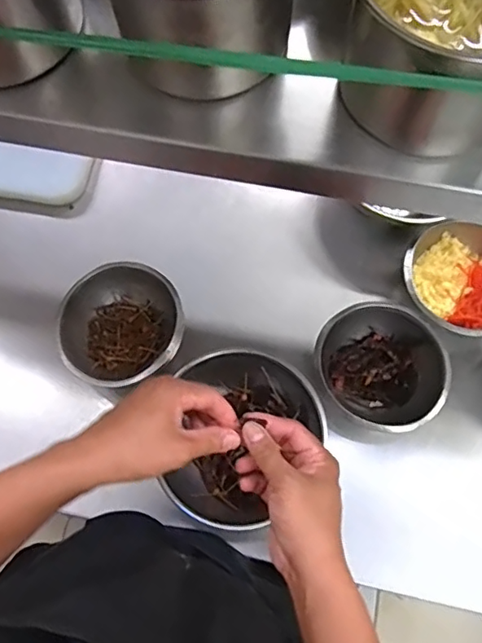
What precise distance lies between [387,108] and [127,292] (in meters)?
0.460

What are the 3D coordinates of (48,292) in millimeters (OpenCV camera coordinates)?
(-264, -41, 749)

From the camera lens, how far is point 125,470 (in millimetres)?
449

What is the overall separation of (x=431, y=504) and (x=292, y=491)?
454 millimetres

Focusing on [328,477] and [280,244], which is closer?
[328,477]

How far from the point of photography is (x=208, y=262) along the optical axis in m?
0.773

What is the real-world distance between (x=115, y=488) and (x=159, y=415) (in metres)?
0.245

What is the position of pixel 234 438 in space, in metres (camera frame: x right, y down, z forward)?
(-0.006, 0.105, 0.506)

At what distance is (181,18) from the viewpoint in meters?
0.293

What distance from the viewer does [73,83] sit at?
37.0 centimetres

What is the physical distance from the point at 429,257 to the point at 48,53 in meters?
0.534

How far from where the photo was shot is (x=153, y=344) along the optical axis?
69.7cm

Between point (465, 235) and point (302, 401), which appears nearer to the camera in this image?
point (302, 401)

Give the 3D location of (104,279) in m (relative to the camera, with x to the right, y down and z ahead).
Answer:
(-0.177, -0.055, 0.710)

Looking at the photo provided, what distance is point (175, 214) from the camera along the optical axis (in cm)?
77.1

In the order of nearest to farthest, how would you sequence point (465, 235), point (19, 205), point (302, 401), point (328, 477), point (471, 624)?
1. point (328, 477)
2. point (302, 401)
3. point (465, 235)
4. point (19, 205)
5. point (471, 624)

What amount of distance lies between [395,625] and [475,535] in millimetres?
785

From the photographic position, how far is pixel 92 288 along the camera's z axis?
70.8 centimetres

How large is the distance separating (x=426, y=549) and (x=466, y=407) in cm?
18.7

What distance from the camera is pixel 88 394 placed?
70.8 centimetres

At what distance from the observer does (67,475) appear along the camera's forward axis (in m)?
0.433

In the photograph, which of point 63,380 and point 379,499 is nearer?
point 63,380

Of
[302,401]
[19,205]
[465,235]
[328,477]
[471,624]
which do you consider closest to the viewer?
[328,477]
